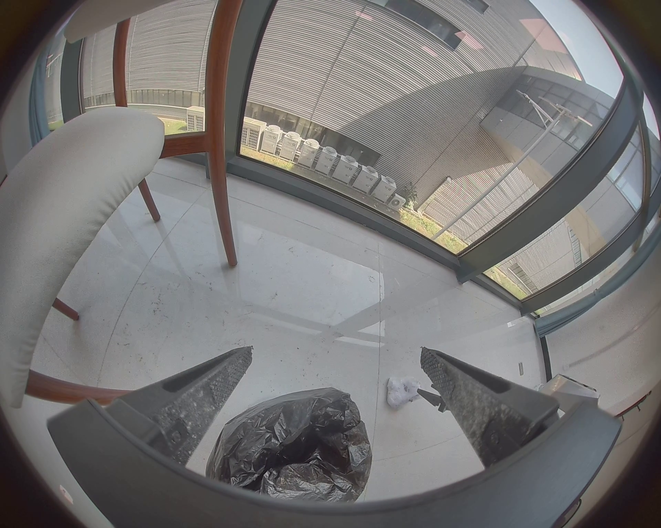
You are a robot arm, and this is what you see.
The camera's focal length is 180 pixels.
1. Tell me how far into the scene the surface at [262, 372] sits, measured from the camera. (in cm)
41
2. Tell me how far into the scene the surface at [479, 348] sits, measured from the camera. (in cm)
80
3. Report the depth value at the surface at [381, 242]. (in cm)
86
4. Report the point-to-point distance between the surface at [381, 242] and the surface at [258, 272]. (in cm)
59
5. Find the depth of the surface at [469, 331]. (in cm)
83
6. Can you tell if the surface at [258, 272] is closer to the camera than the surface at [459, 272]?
Yes.
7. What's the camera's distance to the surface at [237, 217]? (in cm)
61
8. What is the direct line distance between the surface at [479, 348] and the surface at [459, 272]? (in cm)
49
